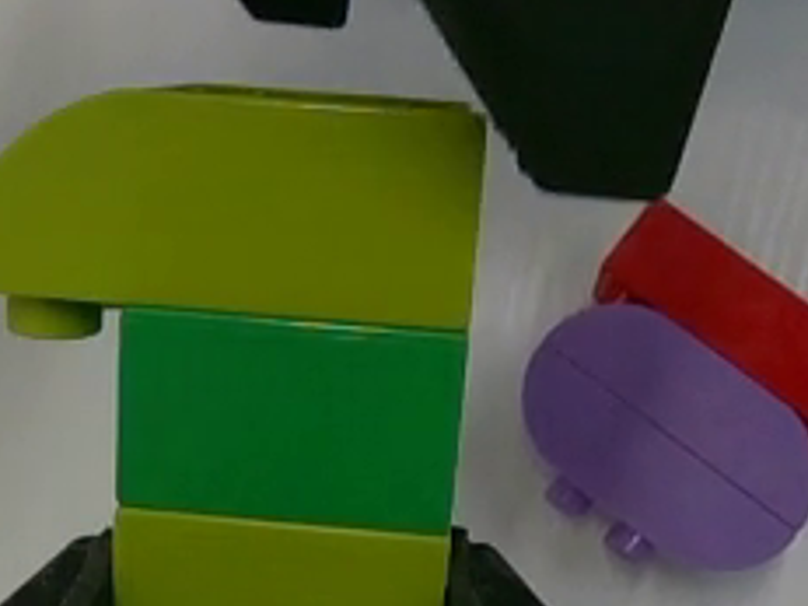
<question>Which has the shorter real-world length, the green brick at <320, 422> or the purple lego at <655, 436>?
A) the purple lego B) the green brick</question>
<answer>B</answer>
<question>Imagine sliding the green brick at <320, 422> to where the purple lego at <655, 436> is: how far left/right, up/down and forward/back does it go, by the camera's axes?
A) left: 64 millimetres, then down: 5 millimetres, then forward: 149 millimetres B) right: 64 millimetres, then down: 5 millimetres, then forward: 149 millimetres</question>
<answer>B</answer>
